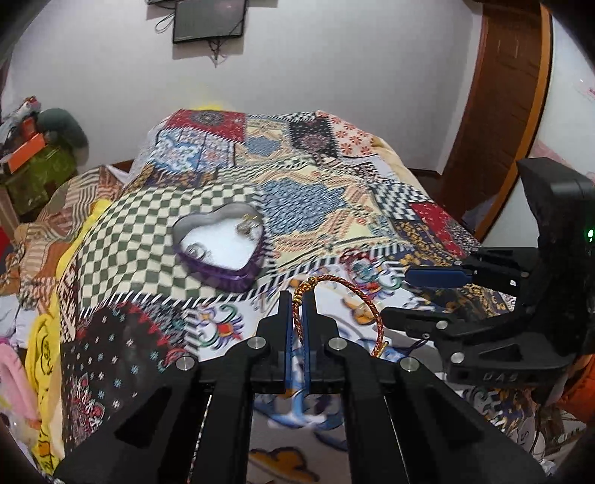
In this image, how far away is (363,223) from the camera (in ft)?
0.840

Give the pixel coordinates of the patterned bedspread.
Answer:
[208, 208]

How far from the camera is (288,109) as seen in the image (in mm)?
1300

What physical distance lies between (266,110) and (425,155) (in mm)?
1507

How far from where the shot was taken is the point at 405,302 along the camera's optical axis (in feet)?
0.593

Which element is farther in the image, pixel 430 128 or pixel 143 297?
pixel 430 128

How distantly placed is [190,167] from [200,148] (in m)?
0.090

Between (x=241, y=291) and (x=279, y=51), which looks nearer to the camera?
(x=241, y=291)

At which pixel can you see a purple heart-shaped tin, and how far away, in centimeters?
(221, 244), 22.5 centimeters

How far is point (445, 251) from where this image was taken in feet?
0.935

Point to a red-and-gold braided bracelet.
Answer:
(368, 304)

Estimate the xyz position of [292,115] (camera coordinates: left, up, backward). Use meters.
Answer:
(0.019, 0.442, -0.722)

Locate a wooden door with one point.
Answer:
(497, 103)

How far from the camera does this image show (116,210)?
0.789 feet

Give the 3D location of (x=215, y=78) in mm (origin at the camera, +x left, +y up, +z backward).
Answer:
(476, 942, -1029)

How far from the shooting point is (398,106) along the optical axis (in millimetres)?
1420

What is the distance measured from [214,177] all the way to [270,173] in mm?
119

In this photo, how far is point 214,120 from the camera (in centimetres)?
60.5

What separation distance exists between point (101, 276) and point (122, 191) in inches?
12.45

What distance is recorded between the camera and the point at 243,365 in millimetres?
67

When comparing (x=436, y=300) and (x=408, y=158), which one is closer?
(x=436, y=300)
